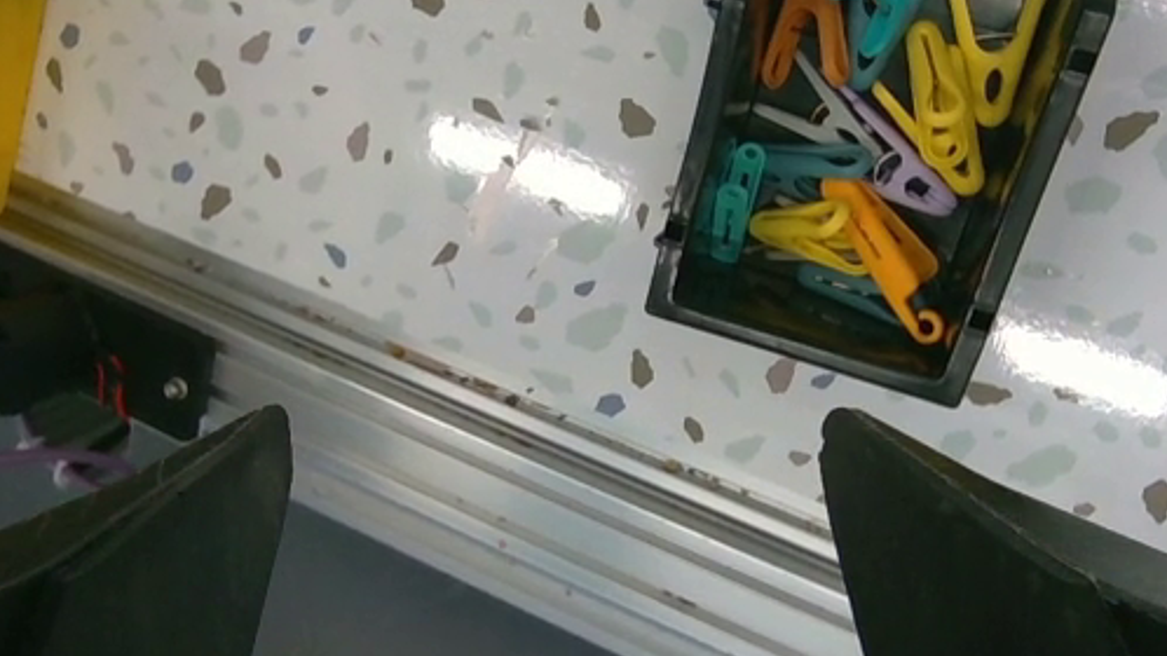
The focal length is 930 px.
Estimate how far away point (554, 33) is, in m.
0.42
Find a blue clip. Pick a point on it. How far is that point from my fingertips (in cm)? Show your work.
Where the fingertips would meet: pixel (553, 429), depth ≈ 14.9 cm
Blue clip: pixel (744, 169), depth ≈ 38.7 cm
Forward = object depth - fingertip depth = 38.7 - 14.9 = 23.8 cm
Right of the fingertips ≈ 7.8 cm
Down from the fingertips ≈ -8.0 cm
Straight-line distance = √(forward² + right² + down²) = √(23.8² + 7.8² + (-8.0)²) = 26.3 cm
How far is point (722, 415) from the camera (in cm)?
44.4
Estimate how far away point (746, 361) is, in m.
0.43
